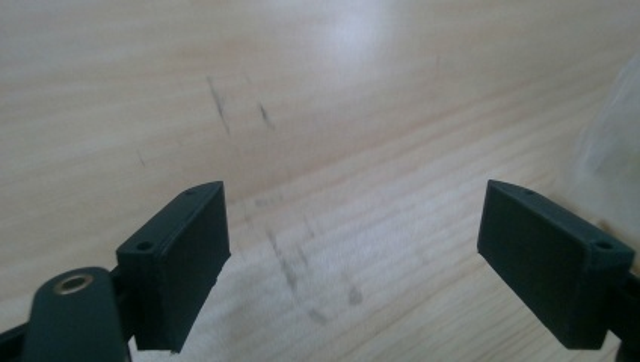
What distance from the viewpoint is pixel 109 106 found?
17.0cm

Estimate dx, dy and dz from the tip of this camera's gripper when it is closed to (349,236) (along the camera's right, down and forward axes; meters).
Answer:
(0.003, 0.017, 0.033)

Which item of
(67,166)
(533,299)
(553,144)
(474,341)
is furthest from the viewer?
(553,144)

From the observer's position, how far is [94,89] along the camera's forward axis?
0.573 feet

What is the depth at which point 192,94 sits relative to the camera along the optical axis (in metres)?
0.178

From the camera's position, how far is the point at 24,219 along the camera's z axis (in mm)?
138

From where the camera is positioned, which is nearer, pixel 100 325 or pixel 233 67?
pixel 100 325

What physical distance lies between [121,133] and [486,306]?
187mm

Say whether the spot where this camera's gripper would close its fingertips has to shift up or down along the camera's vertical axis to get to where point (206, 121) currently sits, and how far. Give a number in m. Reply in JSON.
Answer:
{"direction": "up", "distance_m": 0.039}

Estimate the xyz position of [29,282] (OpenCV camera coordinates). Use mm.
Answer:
(-113, 40, 127)

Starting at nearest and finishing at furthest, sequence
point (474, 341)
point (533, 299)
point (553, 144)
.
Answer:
point (533, 299), point (474, 341), point (553, 144)

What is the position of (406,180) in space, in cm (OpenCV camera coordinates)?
(4.3, -0.1, 16.2)

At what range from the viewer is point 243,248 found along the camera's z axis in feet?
0.460

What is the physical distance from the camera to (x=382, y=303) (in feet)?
0.438

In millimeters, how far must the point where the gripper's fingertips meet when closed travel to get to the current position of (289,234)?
42

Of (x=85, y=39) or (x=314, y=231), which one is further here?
(x=85, y=39)

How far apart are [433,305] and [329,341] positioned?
0.149 ft

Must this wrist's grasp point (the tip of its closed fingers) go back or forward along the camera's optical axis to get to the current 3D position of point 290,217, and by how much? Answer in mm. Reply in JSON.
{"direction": "forward", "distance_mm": 35}

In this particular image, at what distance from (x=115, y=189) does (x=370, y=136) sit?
125 millimetres

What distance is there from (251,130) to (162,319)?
117 mm

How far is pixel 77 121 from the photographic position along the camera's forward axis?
16.4 cm

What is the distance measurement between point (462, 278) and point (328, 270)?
0.058 meters

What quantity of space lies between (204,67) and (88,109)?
6.4 centimetres

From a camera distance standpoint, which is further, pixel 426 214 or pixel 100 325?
pixel 426 214

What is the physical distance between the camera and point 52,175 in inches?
5.84

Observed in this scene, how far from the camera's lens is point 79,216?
0.461 ft

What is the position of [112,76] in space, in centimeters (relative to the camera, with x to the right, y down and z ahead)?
(-11.5, -5.8, 18.0)
